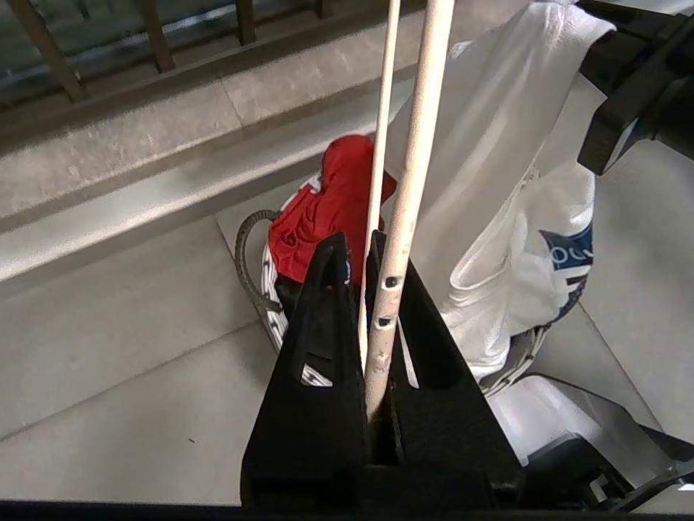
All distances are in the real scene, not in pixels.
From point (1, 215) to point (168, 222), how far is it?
0.304 metres

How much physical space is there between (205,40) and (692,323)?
1.085 meters

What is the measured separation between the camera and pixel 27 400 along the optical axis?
81.0 centimetres

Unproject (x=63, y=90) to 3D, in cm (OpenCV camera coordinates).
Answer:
(-40.0, -24.0, 63.1)

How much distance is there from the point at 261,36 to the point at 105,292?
558 millimetres

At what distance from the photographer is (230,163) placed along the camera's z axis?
840 mm

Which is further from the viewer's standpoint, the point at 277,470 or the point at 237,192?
the point at 237,192

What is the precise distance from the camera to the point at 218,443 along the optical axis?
83.4 centimetres

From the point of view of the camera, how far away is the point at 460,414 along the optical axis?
0.081 metres

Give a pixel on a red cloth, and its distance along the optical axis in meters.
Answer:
(326, 206), 0.603 meters

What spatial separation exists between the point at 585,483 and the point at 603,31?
0.606 metres

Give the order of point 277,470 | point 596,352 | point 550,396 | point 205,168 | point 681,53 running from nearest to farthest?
point 277,470, point 681,53, point 550,396, point 205,168, point 596,352

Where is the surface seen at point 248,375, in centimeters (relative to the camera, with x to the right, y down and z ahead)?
(-19.0, 21.7, 87.6)

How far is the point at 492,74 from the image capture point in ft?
1.029

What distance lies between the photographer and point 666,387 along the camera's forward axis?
37.92 inches

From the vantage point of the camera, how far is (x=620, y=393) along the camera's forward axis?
951 mm

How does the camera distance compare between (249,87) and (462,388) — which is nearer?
(462,388)

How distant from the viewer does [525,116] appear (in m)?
0.313
